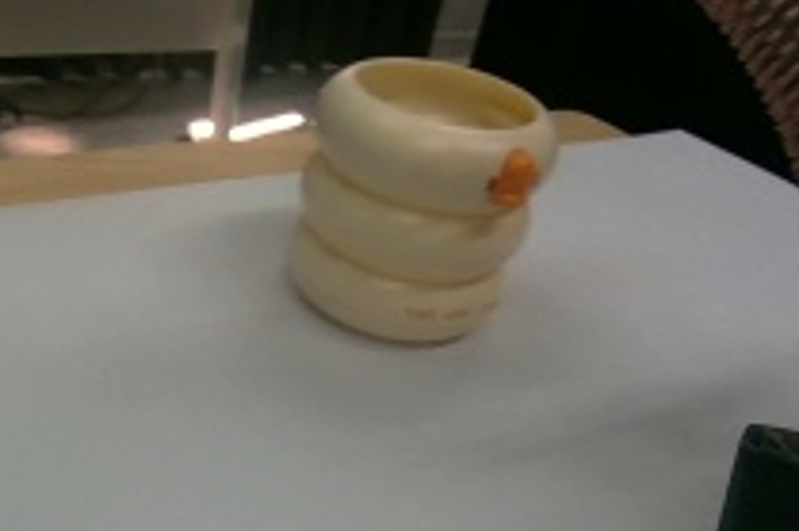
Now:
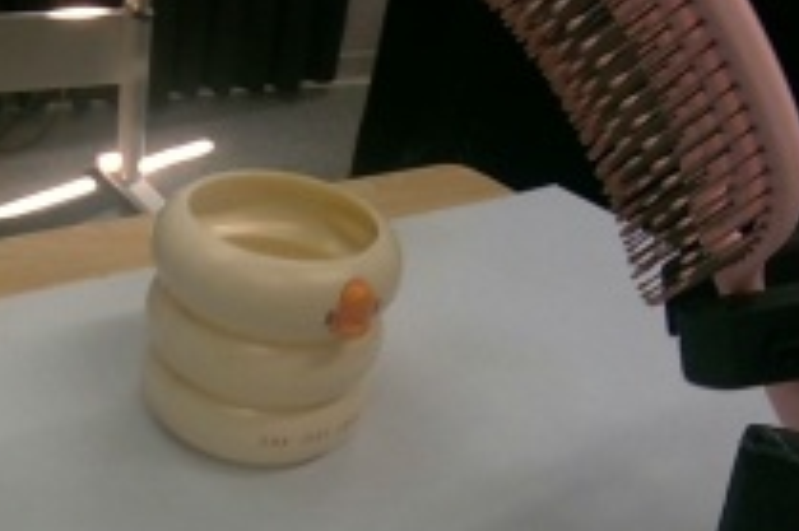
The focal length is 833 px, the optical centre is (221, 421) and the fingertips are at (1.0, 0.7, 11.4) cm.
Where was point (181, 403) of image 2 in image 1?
[329, 276]
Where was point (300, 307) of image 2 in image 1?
[463, 172]
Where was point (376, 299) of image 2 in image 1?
[535, 172]
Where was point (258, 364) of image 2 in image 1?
[411, 234]
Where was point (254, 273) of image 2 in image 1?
[419, 138]
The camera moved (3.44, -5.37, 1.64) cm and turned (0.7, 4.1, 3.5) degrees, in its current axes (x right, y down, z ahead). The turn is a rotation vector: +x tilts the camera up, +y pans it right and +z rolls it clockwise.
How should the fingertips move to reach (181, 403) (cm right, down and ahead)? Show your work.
Same point in image 1: (329, 276)
Lens distortion: small
Corrected for the turn = (329, 276) rotated by (-0.7, -4.1, -3.5) degrees = (260, 283)
Disparity in y = 283 - 403 = -120 px
Pixels from centre = 283 - 421 = -138 px
Depth = (focal length * move down - pixels from centre * move ahead) / disparity = (833 * (-5.37) - (-138) * 1.64) / (-120) = (-4473.21 - (-226.32)) / (-120) = -4246.89 / (-120) = 35.4 cm
Right of the camera = (x - centre x) * depth / focal length = (181 - 221) * 35.4 / 833 = -1.7 cm
Down from the camera = (y - centre y) * depth / focal length = (403 - 421) * 35.4 / 833 = -0.8 cm
Offset = (right, down, depth) - fingertips = (-1.7, -0.8, 35.4) - (1.0, 0.7, 11.4) = (-2.7, -1.5, 24.0) cm
Between the fingers? no
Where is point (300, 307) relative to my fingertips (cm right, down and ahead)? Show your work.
Same point in image 1: (463, 172)
Lens distortion: small
Corrected for the turn = (463, 172) rotated by (-0.7, -4.1, -3.5) degrees = (384, 175)
Disparity in y = 175 - 307 = -132 px
Pixels from centre = 175 - 421 = -246 px
Depth = (focal length * move down - pixels from centre * move ahead) / disparity = (833 * (-5.37) - (-246) * 1.64) / (-132) = (-4473.21 - (-403.44)) / (-132) = -4069.77 / (-132) = 30.8 cm
Right of the camera = (x - centre x) * depth / focal length = (300 - 221) * 30.8 / 833 = 2.9 cm
Down from the camera = (y - centre y) * depth / focal length = (307 - 421) * 30.8 / 833 = -4.2 cm
Offset = (right, down, depth) - fingertips = (2.9, -4.2, 30.8) - (1.0, 0.7, 11.4) = (1.9, -4.9, 19.4) cm
Between the fingers? no
